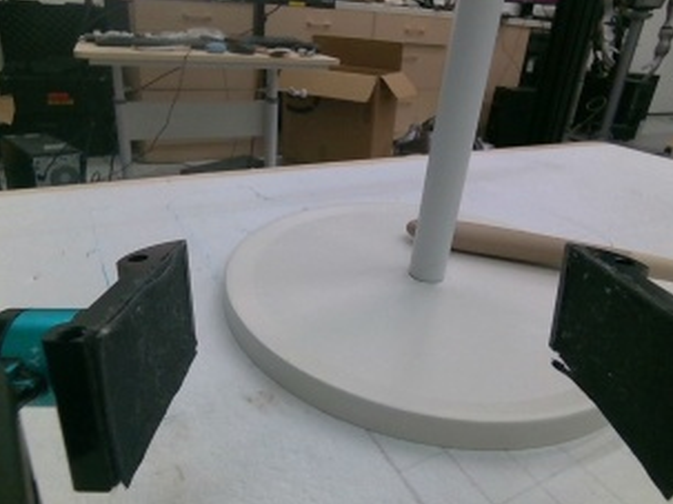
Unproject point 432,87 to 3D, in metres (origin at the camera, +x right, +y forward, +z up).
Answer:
(0.616, 3.117, 1.065)

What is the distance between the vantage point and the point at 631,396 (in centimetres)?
8.0

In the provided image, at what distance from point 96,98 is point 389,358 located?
2712mm

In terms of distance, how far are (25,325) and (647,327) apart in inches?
3.85

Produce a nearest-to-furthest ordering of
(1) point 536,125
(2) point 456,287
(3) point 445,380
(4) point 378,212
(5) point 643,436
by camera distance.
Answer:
(5) point 643,436
(3) point 445,380
(2) point 456,287
(4) point 378,212
(1) point 536,125

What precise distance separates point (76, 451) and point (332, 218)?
0.261m

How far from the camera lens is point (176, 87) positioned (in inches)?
90.51

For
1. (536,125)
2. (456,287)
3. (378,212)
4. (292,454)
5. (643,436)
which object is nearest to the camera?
(643,436)

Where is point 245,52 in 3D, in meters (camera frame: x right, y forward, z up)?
(-0.299, 1.562, 0.655)

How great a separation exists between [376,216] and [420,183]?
130 mm

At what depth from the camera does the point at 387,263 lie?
10.59 inches

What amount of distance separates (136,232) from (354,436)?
20.8 cm

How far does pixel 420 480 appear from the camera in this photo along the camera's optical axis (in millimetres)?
157

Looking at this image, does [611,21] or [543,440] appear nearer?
[543,440]

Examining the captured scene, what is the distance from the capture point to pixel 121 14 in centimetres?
225.2

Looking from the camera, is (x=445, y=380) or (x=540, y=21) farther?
(x=540, y=21)

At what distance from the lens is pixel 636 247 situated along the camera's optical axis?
345 millimetres

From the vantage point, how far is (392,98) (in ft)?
7.877

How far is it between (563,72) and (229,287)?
147.7cm

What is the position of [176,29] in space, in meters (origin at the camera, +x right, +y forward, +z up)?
(-0.786, 2.327, 1.091)

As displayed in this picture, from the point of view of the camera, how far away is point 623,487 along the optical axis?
161 mm

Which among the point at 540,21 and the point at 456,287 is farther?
the point at 540,21

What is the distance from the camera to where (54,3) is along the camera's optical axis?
2.424 metres
